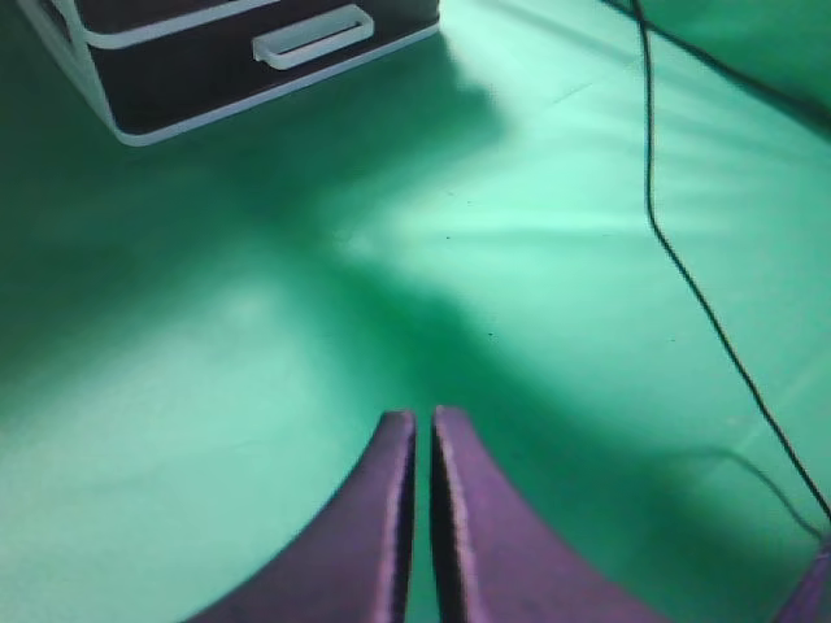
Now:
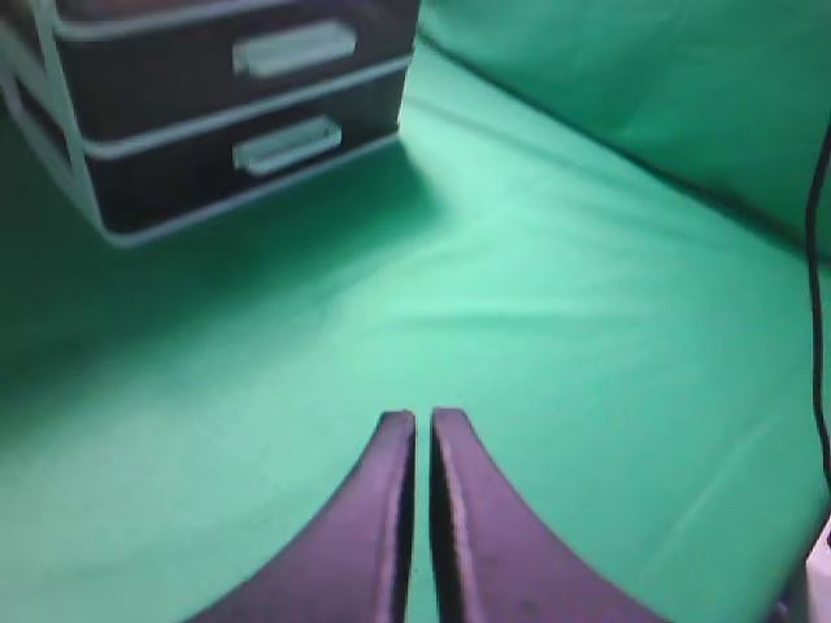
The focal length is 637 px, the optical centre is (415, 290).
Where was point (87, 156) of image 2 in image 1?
[90, 45]
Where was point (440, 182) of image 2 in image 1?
[487, 81]
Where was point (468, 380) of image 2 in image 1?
[510, 307]
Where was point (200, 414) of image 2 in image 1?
[220, 335]
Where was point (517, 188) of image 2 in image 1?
[573, 90]
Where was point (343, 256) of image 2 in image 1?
[376, 164]
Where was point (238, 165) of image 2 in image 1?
[259, 57]
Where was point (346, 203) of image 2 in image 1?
[380, 103]
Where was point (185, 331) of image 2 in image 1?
[203, 244]
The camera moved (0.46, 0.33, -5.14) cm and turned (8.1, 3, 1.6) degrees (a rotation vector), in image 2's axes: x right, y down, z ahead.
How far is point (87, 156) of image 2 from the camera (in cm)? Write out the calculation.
In image 1: (90, 45)
Lens distortion: small
Without the rotation = (90, 45) rotated by (-8.1, -3, -1.6) degrees = (56, 148)
Disparity in x = 56 - 87 = -31 px
Pixels from centre = 56 - 415 = -359 px
Depth = (focal length · move right - pixels from centre · move ahead) / disparity = (637 · 0.46 - (-359) · (-5.14)) / (-31) = (293.02 - 1845.26) / (-31) = -1552.24 / (-31) = 50.1 cm
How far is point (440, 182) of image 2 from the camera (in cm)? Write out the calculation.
In image 1: (487, 81)
Lens distortion: small
Without the rotation = (487, 81) rotated by (-8.1, -3, -1.6) degrees = (447, 176)
Disparity in x = 447 - 440 = 7 px, too small to triangulate
Depth ≈ 70.8 cm
